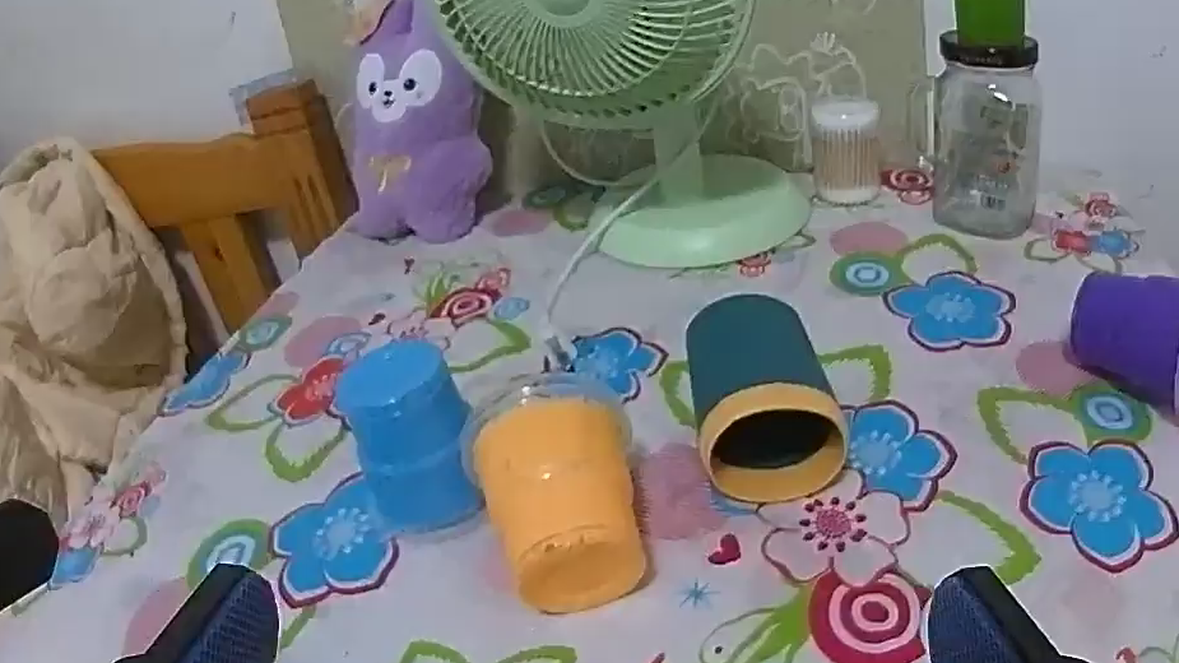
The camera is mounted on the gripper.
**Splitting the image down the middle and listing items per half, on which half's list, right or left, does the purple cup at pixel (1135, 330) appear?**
right

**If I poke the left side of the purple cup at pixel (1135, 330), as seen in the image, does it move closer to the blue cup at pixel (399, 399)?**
no

